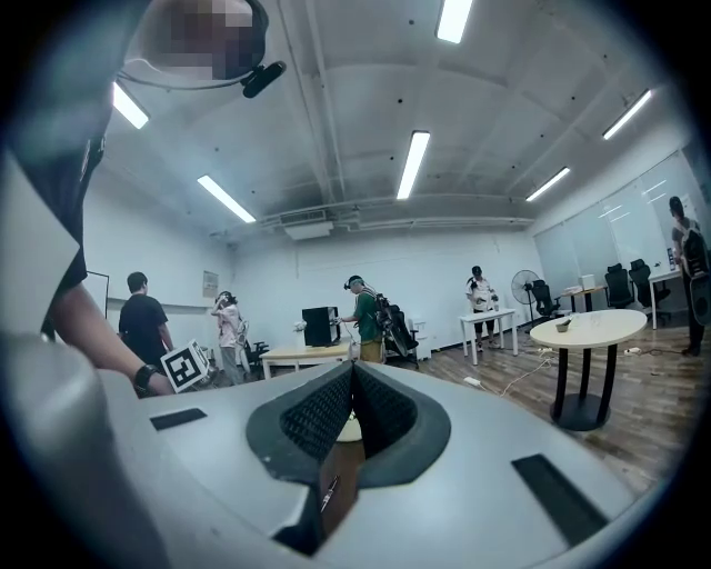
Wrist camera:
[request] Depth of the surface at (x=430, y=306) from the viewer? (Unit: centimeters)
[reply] 337.9 cm
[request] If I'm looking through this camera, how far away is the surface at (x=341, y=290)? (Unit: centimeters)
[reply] 352.8 cm
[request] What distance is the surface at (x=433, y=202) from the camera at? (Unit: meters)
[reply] 3.705 m
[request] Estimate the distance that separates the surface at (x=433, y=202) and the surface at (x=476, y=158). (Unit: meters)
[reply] 1.422 m
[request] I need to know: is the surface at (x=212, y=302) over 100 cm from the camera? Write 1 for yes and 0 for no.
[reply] 1
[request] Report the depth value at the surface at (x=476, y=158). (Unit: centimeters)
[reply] 247.9 cm
